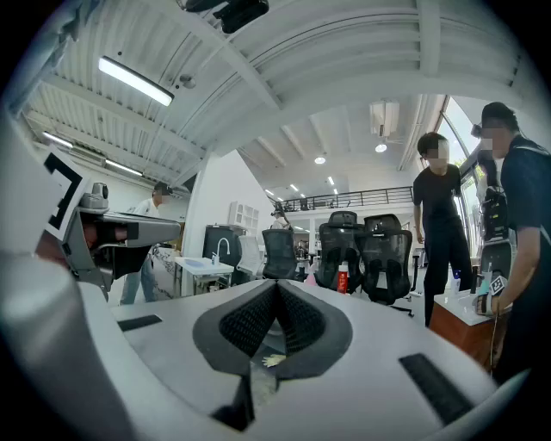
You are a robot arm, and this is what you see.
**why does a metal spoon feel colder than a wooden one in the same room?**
Metal conducts heat away from your hand faster than wood does.

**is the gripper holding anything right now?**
No, nothing that I can see

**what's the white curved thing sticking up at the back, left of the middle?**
A gooseneck faucet

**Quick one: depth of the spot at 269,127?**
1.58 m

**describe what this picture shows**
A fisheye view from a gripper in a bright, white-ceilinged workspace, with black office chairs in the middle, two people in dark clothes on the right and another person in a cap on the left.

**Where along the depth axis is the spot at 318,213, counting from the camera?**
6.53 m

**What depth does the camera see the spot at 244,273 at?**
1.96 m

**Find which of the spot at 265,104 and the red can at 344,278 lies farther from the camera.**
The spot at 265,104

